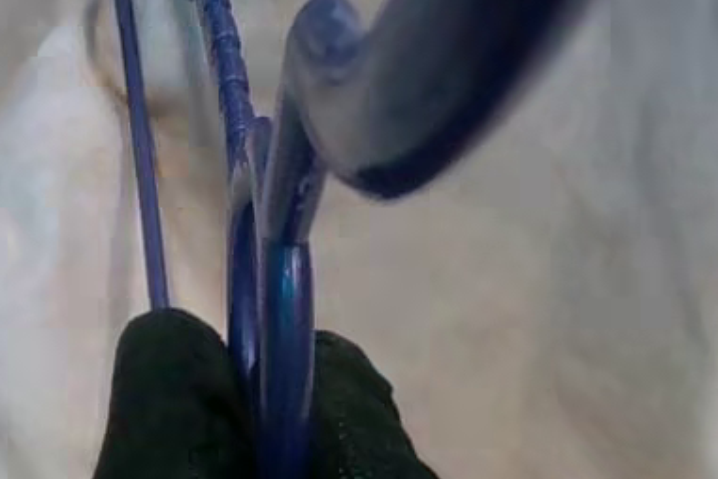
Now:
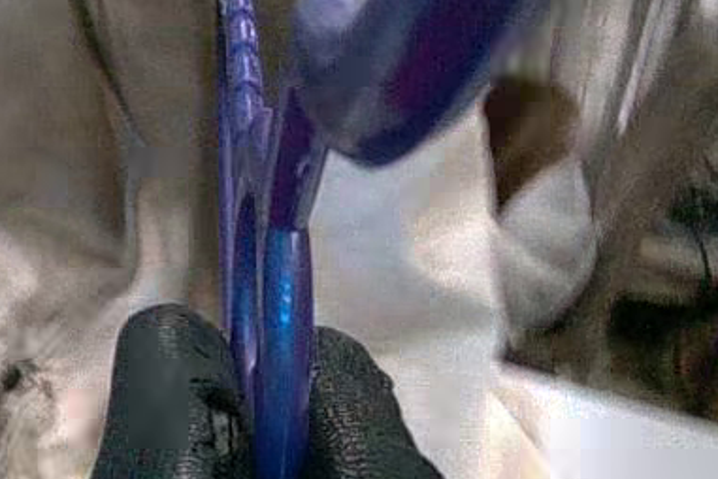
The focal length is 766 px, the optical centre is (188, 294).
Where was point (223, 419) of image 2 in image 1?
on the gripper
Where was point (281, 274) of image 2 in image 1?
moved
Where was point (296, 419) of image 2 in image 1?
on the gripper
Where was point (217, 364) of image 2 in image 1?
on the gripper
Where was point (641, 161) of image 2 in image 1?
out of view
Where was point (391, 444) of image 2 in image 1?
on the gripper
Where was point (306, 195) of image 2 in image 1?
on the gripper
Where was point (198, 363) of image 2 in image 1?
on the gripper
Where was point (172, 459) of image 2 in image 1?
on the gripper
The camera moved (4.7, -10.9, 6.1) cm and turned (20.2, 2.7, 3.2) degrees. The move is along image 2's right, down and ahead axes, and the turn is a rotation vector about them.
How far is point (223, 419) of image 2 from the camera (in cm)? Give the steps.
In image 1: it moves with the camera, so can't triangulate
Depth by eye: about 6.8 cm
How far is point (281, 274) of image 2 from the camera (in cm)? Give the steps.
In image 1: it moved, so can't triangulate
Depth by eye: about 6.6 cm
